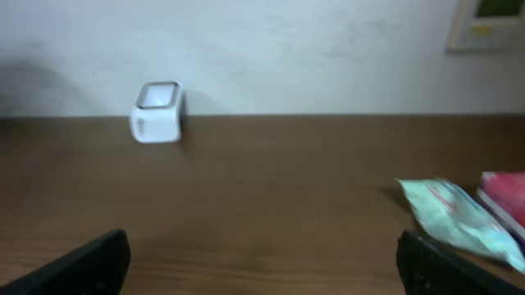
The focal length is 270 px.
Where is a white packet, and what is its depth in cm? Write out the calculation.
Position in the image: (456, 221)
Edges: (448, 243), (480, 205)
Span in the image = √((480 − 448)² + (243 − 205)²) = 50 px
True span ≈ 5.3 cm
Distance = focal length × true span ÷ span in the image = 270 × 5.3 ÷ 50 = 28.6 cm
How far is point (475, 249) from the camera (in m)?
0.265
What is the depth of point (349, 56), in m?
0.558
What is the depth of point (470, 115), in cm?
59.7
